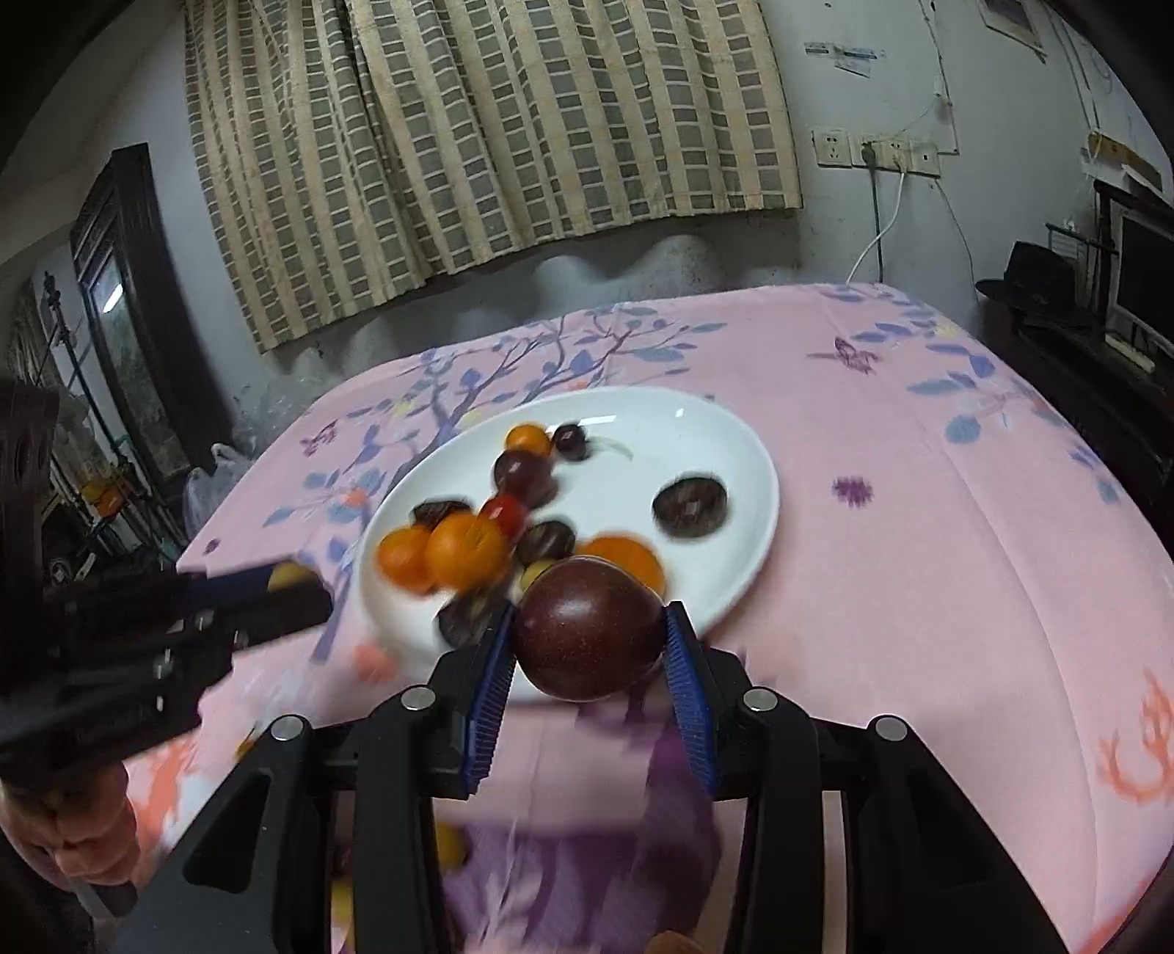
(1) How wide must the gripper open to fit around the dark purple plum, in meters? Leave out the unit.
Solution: 0.037
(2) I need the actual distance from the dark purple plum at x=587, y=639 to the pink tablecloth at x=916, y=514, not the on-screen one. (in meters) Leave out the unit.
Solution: 0.214
